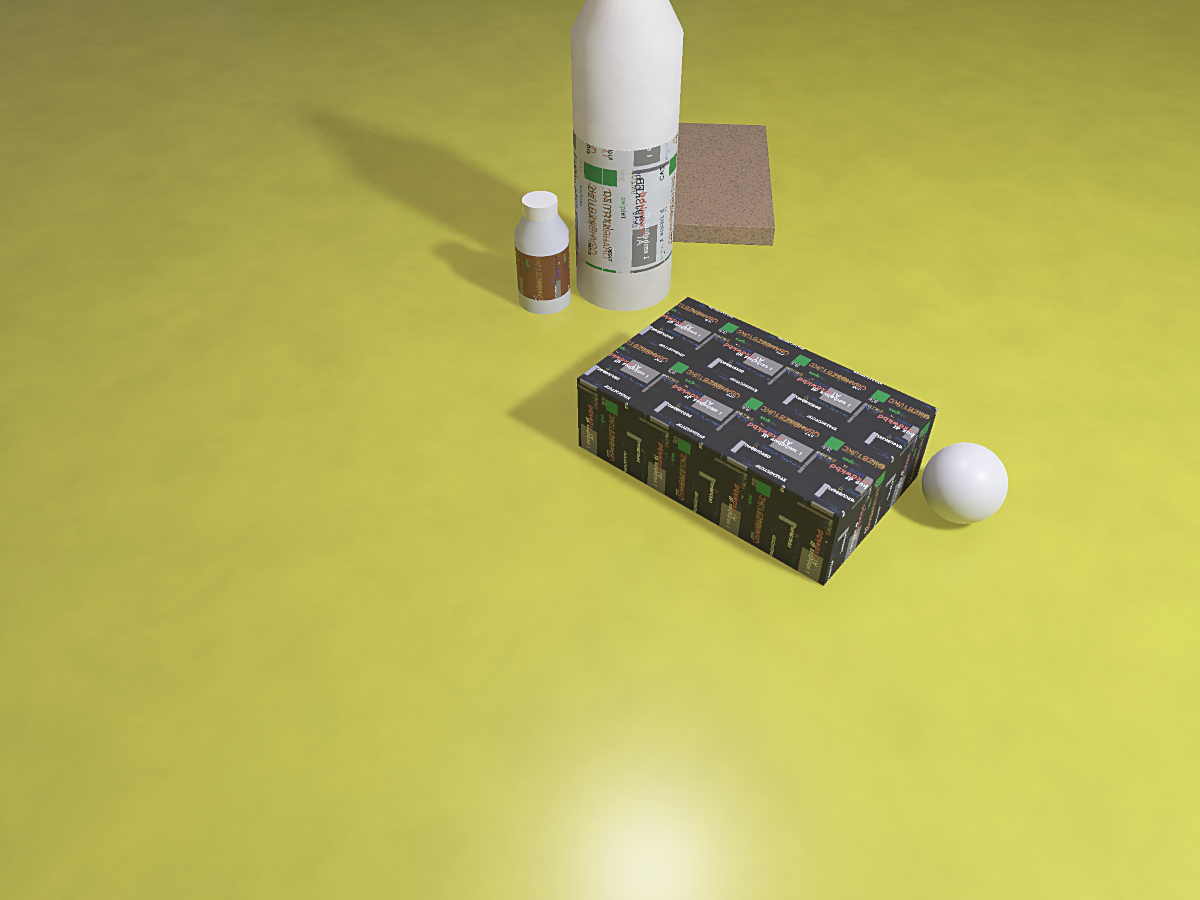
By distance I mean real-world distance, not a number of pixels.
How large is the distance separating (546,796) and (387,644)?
0.15 m

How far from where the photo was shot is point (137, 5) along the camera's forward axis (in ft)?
4.87

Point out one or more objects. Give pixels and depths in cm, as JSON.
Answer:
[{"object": "box", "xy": [723, 185], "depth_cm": 102.2}]

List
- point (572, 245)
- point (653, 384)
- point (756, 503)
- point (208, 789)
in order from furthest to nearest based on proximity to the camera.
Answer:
point (572, 245) > point (653, 384) > point (756, 503) > point (208, 789)

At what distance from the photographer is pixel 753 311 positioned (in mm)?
892

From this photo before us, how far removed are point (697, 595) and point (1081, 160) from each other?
2.557 feet

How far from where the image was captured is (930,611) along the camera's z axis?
0.64m

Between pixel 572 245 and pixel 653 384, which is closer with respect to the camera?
pixel 653 384

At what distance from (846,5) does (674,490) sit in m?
1.08

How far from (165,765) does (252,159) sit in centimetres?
76.4

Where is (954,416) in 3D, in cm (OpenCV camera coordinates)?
(28.3, -2.7, 78.4)

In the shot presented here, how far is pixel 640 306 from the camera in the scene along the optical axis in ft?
2.93

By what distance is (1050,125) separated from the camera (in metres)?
1.17

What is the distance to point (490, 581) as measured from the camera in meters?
0.66

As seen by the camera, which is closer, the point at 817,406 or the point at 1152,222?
the point at 817,406

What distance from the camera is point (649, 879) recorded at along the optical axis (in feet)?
1.69

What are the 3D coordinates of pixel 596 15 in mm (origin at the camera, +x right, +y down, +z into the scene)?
(-3, -325, 736)

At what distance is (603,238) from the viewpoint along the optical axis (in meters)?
0.85
